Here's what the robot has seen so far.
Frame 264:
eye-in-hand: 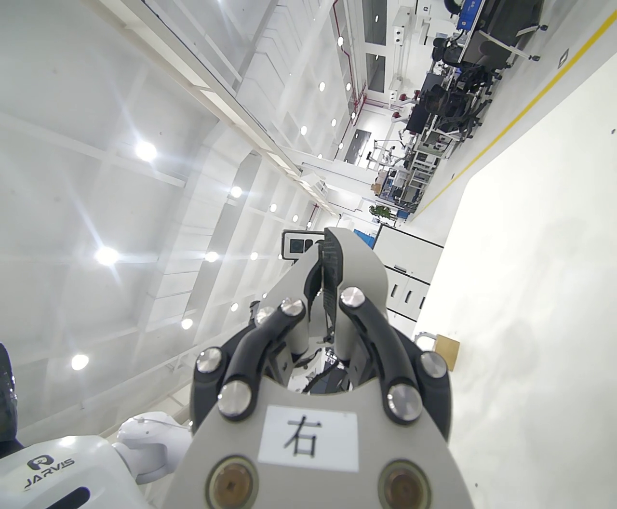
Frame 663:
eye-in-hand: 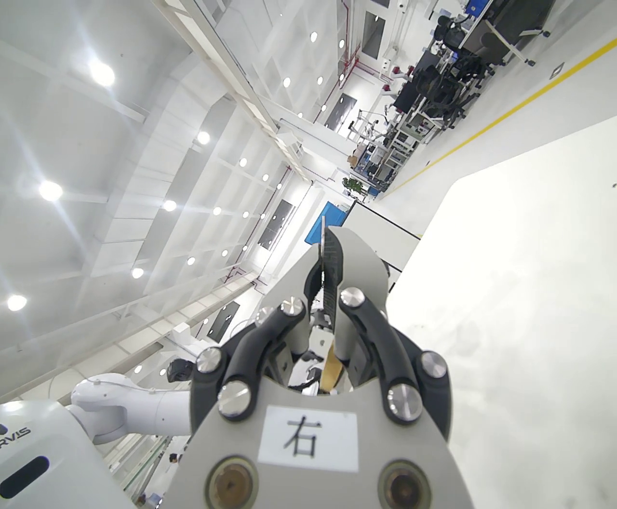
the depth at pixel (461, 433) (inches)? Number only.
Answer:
8.7
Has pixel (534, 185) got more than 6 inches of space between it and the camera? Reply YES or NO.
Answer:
YES
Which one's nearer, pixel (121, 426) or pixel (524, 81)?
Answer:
pixel (121, 426)
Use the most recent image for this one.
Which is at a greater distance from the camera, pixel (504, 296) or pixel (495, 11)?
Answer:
pixel (495, 11)
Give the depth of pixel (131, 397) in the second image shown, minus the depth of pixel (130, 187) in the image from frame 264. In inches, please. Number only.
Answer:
-102.1
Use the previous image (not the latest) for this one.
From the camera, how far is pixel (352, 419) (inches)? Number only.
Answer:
2.5
